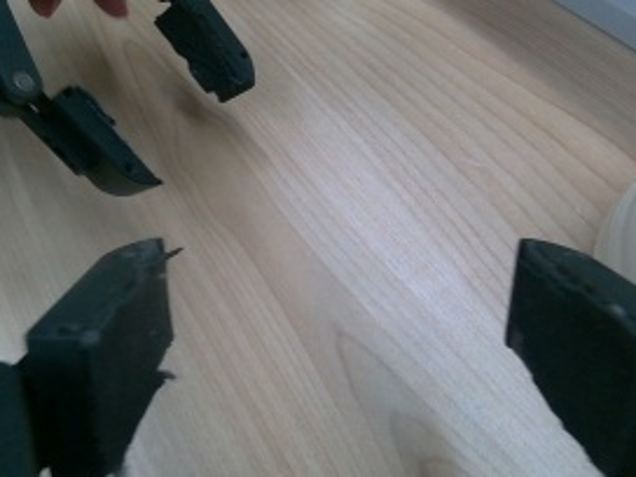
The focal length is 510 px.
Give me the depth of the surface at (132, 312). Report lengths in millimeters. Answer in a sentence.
The surface at (132, 312) lies at roughly 76 mm from the camera.
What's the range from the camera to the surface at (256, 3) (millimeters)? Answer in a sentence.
The surface at (256, 3) appears at a camera distance of 257 mm.
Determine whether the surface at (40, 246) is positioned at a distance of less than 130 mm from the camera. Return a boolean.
False
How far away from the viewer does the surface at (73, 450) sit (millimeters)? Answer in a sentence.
The camera's distance to the surface at (73, 450) comes out to 67 mm.
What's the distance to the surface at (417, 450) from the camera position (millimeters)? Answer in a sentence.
The surface at (417, 450) lies at roughly 152 mm from the camera.
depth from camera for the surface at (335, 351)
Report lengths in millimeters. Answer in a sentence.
The surface at (335, 351) sits 168 mm from the camera.
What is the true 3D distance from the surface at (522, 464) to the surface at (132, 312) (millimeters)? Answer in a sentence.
Measured point to point, the surface at (522, 464) and the surface at (132, 312) are 125 mm apart.
